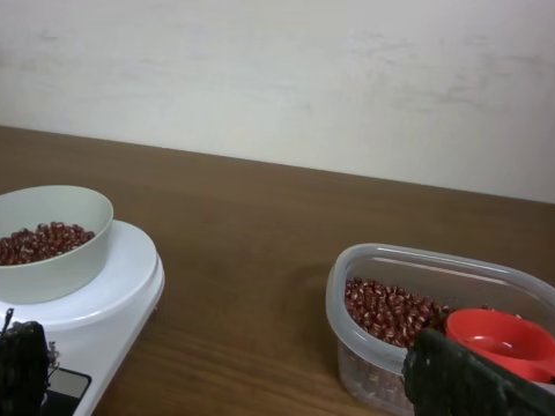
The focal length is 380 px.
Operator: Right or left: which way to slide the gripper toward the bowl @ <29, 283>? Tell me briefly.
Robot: My answer: left.
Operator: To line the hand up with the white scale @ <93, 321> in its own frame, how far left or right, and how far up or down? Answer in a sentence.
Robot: It's 11 centimeters left and 13 centimeters down in the gripper's frame.
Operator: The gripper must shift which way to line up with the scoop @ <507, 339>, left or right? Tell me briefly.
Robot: Right, that's it.
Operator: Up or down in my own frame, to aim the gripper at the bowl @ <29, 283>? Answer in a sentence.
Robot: To aim directly at the bowl @ <29, 283>, the end effector must shift, in its own frame, down.
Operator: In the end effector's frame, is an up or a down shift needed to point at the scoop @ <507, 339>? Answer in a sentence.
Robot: In the tool frame, pointing straight at the scoop @ <507, 339> requires the gripper to move down.
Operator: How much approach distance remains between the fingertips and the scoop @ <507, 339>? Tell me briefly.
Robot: Close to 13 centimeters.
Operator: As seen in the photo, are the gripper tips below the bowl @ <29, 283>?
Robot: Yes.
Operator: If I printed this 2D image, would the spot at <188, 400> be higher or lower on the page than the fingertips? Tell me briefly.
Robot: In the 2D image, the spot at <188, 400> appears lower than the fingertips.
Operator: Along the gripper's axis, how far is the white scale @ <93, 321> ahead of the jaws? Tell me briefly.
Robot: 15 centimeters.
